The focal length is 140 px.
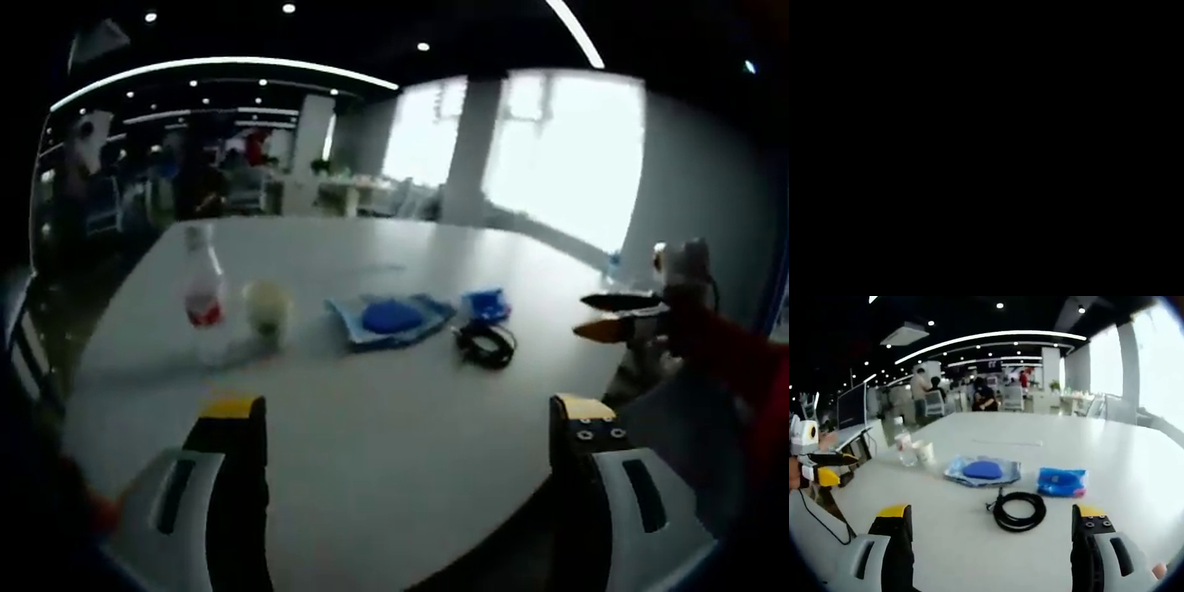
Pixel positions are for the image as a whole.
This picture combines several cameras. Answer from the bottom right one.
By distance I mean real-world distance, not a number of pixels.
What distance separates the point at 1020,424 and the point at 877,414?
5.005 m

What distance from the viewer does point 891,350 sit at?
2811 millimetres

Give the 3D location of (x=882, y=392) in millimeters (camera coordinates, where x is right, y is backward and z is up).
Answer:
(-3708, -3755, 1831)

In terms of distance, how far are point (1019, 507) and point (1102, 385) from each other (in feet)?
13.416

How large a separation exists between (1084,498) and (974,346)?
17.991 ft

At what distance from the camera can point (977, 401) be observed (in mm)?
2492

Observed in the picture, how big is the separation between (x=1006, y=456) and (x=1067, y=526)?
31.6 cm

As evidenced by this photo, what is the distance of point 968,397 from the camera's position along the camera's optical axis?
12.467 ft

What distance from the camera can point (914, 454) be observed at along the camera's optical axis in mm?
450

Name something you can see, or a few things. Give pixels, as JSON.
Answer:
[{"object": "cable", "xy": [1018, 511]}, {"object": "monitor", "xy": [851, 405]}]

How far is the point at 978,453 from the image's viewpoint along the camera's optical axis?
52.1cm

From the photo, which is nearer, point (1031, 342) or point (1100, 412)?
point (1100, 412)

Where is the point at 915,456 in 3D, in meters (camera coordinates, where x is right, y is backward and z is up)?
(-0.250, -0.456, -0.043)

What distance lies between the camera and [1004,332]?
3062mm

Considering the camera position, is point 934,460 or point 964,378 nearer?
point 934,460

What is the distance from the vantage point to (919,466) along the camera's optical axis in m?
0.457

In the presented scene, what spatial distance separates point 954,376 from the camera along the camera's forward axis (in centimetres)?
346.9

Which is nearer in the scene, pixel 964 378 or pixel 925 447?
pixel 925 447
